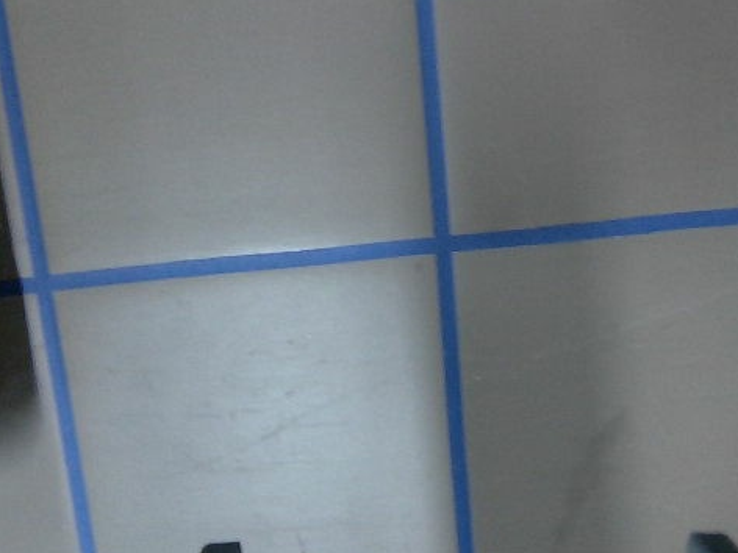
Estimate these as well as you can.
What's the range from the camera to pixel (637,75)? Tell me briefly.
Answer: Looking through the camera, pixel (637,75) is about 0.405 m away.
What's the distance from my viewpoint to pixel (558,91)? Tell me briefly.
Answer: The depth of pixel (558,91) is 0.409 m.
How far from the camera would you say pixel (78,133) is? Tell me briefly.
Answer: Pixel (78,133) lies at roughly 0.429 m from the camera.
Any idea how far pixel (41,92) is from pixel (275,542)? Tell me briefly.
Answer: The distance from pixel (41,92) to pixel (275,542) is 0.306 m.
Pixel (666,310) is how far from the camera? Tell me briefly.
Answer: Pixel (666,310) lies at roughly 0.424 m from the camera.
Tell me the distance between pixel (666,310) and pixel (558,91). Tell me briefly.
Answer: Pixel (666,310) and pixel (558,91) are 0.144 m apart.
Where along the depth axis is pixel (430,52), counting from the camera? Tell me briefly.
Answer: The camera's distance to pixel (430,52) comes out to 0.410 m.
